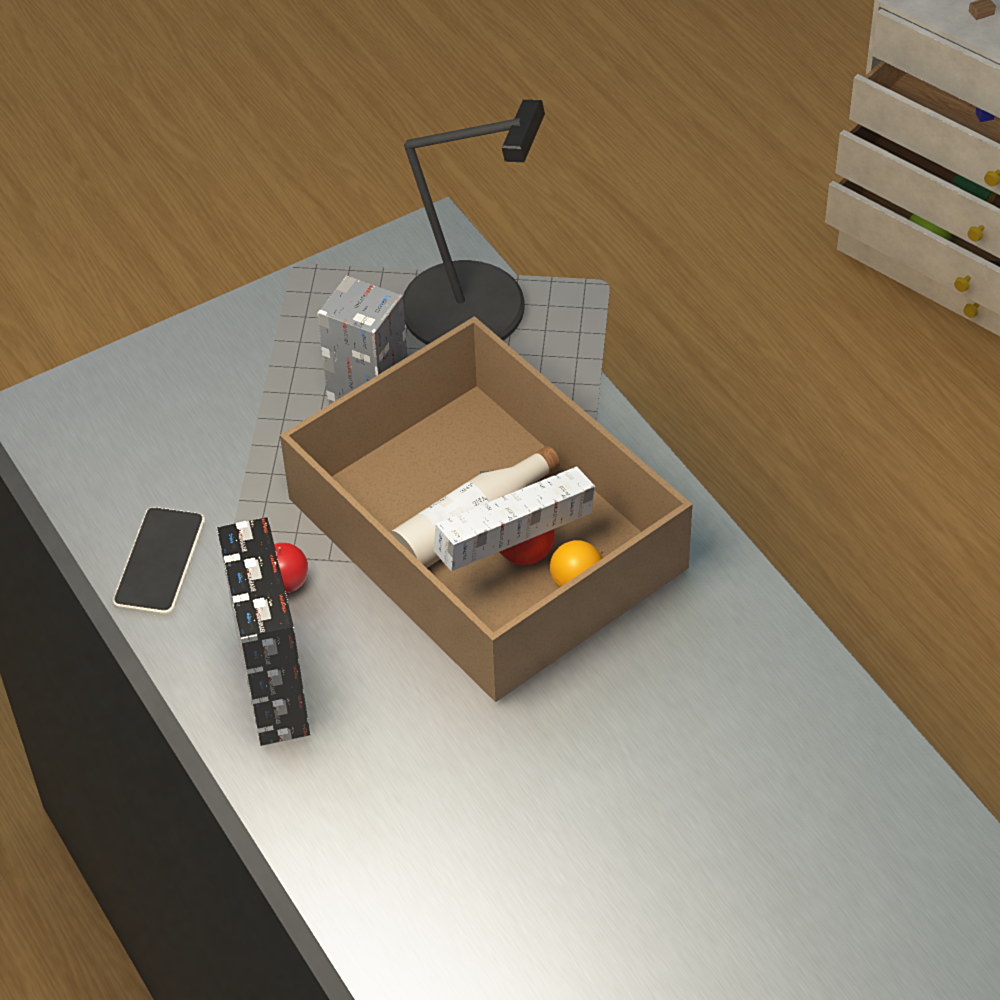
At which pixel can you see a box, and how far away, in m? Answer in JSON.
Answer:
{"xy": [360, 335], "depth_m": 2.853}

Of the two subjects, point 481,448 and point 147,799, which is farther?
point 481,448

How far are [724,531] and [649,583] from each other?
0.457 ft

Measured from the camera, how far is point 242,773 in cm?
267.0

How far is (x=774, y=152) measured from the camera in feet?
15.29

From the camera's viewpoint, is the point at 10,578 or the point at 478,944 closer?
the point at 478,944

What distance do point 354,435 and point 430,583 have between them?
30.5 cm

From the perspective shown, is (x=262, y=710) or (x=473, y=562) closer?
(x=262, y=710)

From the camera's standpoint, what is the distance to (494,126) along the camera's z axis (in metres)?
2.85

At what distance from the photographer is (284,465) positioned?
287.3 cm

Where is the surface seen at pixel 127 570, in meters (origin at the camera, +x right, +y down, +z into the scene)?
(-0.448, 0.085, 2.850)

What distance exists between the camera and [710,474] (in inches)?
162.82

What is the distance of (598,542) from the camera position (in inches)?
112.72

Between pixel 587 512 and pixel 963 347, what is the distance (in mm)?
1711

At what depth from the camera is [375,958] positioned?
2517 millimetres

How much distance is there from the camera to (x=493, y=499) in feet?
9.33

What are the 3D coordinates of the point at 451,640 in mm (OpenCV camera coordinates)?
(-56, 162, 2730)

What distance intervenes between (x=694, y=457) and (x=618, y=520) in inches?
51.03
